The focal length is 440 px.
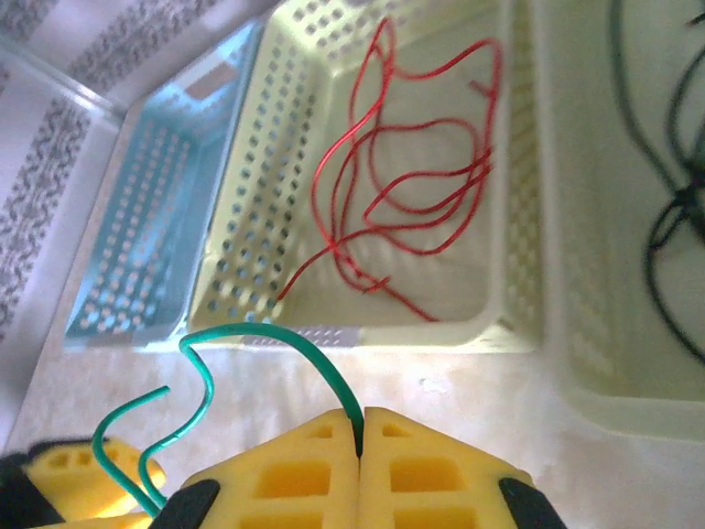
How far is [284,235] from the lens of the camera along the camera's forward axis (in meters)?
0.357

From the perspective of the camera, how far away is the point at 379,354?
28.3 cm

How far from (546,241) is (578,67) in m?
0.149

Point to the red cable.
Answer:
[408, 198]

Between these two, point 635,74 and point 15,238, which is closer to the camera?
point 635,74

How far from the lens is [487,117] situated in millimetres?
289

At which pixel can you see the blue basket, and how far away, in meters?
(143, 220), 0.470 meters

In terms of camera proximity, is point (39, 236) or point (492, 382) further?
point (39, 236)

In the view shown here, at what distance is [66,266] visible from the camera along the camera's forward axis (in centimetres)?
76.2

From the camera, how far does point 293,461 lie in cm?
7.0

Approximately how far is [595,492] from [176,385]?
352 millimetres

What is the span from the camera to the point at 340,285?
1.048 ft

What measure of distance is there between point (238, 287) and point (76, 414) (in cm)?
35.9

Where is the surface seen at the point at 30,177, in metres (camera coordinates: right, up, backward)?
(-0.553, 0.156, -0.734)

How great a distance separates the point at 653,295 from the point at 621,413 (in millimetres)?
98

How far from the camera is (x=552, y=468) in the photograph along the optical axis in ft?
0.663

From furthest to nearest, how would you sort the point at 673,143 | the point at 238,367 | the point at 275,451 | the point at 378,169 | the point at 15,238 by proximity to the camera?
the point at 15,238
the point at 238,367
the point at 378,169
the point at 673,143
the point at 275,451

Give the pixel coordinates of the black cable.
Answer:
[672, 220]

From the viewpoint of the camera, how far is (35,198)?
0.738 metres

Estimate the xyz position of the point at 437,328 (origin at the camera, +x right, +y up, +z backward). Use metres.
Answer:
(0.033, -0.023, -0.170)
